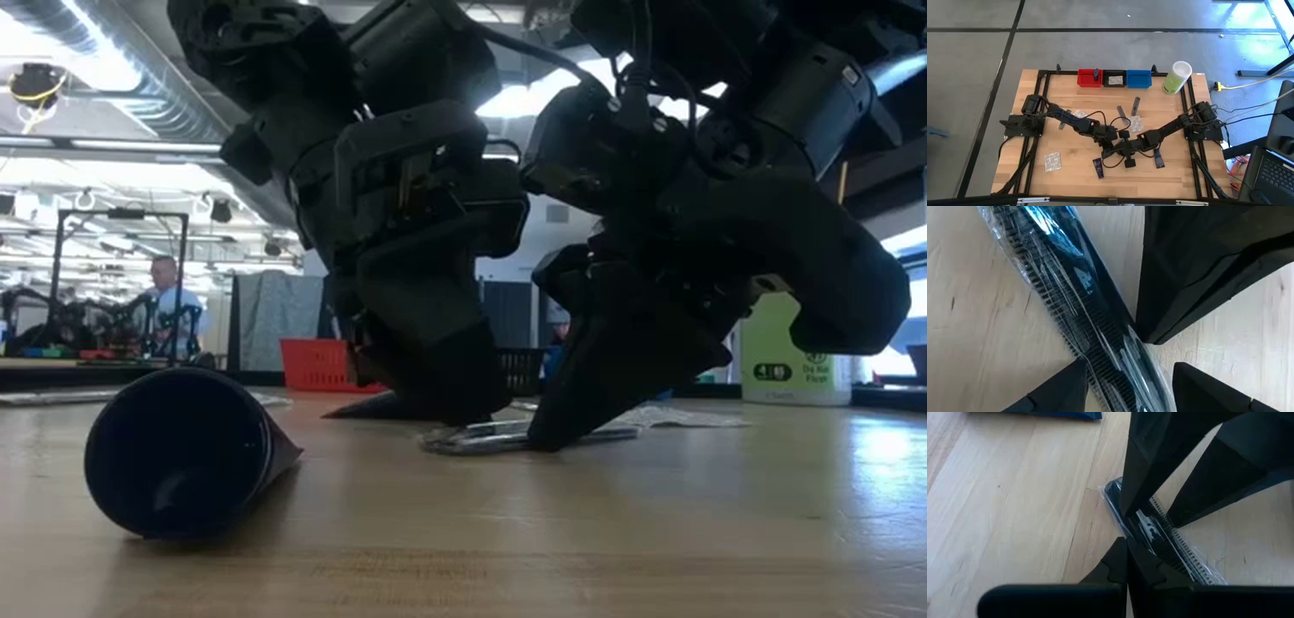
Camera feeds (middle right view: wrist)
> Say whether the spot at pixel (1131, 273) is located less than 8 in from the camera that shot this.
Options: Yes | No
Yes
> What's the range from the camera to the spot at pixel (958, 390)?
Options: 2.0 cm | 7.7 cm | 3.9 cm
7.7 cm
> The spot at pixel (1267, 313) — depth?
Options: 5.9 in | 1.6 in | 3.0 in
5.9 in
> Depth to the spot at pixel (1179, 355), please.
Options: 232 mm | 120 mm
120 mm
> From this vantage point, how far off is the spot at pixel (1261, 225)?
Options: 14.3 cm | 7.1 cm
7.1 cm
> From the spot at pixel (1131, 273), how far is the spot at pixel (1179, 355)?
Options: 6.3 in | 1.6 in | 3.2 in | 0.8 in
1.6 in
